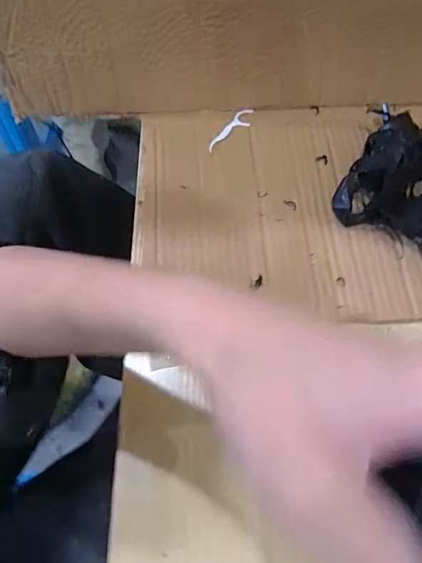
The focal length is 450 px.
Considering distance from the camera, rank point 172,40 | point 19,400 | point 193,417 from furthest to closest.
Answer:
point 19,400 → point 172,40 → point 193,417

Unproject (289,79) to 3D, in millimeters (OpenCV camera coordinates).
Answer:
(76, -196, 434)

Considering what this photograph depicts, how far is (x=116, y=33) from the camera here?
0.385 metres

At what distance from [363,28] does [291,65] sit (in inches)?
2.67

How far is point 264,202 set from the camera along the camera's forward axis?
0.392 metres

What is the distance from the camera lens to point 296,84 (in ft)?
1.438

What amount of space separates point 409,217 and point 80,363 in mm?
335

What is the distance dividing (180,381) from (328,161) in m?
0.243

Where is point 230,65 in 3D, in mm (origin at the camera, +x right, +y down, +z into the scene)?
(18, -203, 422)

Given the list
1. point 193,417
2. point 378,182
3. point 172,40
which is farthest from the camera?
point 172,40

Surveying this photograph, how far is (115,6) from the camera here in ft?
1.178

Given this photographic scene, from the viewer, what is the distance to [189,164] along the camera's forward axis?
1.319ft

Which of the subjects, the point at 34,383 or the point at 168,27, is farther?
the point at 34,383

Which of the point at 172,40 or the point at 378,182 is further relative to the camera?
the point at 172,40

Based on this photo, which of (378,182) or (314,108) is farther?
(314,108)

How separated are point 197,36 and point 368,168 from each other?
0.621ft

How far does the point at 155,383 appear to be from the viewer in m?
0.319

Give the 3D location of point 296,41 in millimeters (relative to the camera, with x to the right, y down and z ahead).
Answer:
(76, -214, 400)

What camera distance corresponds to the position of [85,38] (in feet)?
1.269

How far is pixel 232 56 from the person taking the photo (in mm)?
414

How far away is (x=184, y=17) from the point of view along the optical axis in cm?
37.6

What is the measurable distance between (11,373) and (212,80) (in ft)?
1.141

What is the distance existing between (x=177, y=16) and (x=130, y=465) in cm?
35.2
